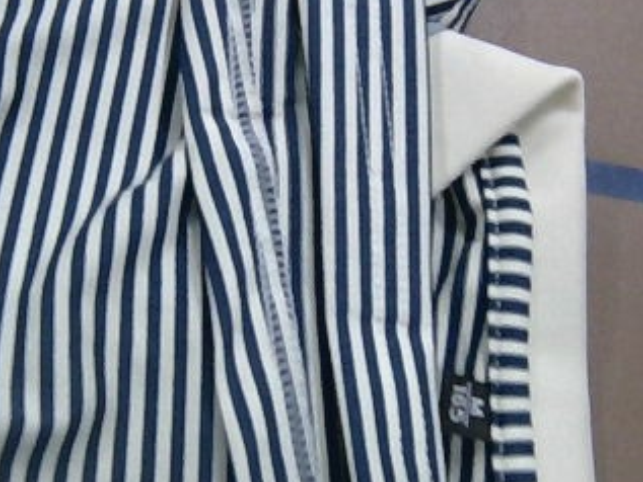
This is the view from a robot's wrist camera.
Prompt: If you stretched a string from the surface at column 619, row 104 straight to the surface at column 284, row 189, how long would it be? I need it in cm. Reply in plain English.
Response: Measured point to point, the surface at column 619, row 104 and the surface at column 284, row 189 are 11.0 cm apart.

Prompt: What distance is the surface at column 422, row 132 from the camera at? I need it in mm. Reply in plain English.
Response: The distance from the camera to the surface at column 422, row 132 is 229 mm.

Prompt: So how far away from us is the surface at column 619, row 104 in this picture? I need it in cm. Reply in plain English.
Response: The camera is separated from the surface at column 619, row 104 by 27.4 cm.

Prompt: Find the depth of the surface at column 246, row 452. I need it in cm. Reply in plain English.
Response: Along the camera's viewing axis, the surface at column 246, row 452 is 19.3 cm out.

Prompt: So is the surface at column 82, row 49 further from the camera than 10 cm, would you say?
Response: yes

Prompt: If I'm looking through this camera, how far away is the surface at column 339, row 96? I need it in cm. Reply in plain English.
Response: Measured from the camera, the surface at column 339, row 96 is 22.7 cm away.

